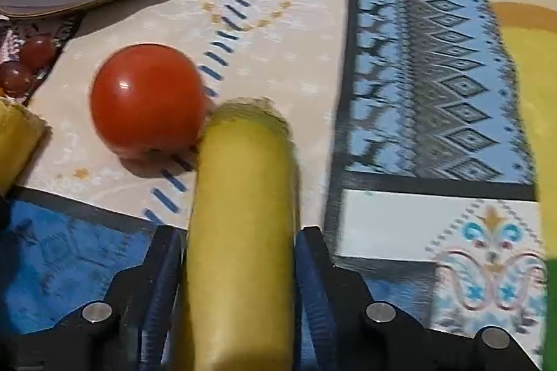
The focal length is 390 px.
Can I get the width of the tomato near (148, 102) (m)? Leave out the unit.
0.046
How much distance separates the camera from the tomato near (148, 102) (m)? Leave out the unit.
0.139
